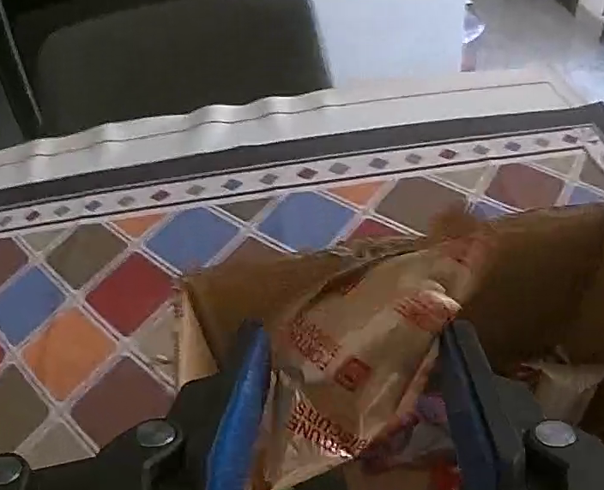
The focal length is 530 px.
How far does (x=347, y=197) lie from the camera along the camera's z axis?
1.548 feet

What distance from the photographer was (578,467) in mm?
64

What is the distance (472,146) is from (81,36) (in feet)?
1.552

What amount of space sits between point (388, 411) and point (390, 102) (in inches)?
20.36

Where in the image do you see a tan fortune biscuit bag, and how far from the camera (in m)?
(360, 348), 0.106 m

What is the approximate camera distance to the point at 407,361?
104 millimetres

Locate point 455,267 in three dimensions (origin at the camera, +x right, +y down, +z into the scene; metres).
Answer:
(0.034, 0.005, 0.113)

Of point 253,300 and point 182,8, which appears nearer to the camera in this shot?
point 253,300

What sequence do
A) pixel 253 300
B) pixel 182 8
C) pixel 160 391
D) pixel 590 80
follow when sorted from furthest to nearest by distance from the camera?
pixel 590 80, pixel 182 8, pixel 160 391, pixel 253 300

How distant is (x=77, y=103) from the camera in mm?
592

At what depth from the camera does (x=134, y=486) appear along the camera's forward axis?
2.61 inches

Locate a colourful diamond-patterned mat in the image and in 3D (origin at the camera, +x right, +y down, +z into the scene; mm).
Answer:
(17, 331), at (-241, 76, 396)

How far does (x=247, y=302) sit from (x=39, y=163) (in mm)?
436

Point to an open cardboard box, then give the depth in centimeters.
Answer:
(583, 253), 25.6 centimeters

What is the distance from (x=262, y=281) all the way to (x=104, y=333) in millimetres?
214

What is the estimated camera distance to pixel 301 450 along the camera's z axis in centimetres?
10.3

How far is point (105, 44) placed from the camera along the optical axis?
1.881ft

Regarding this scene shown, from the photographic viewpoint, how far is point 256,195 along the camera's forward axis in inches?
19.08

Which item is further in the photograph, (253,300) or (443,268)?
(253,300)

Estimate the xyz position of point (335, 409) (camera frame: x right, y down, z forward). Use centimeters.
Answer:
(0.6, 3.4, 10.4)
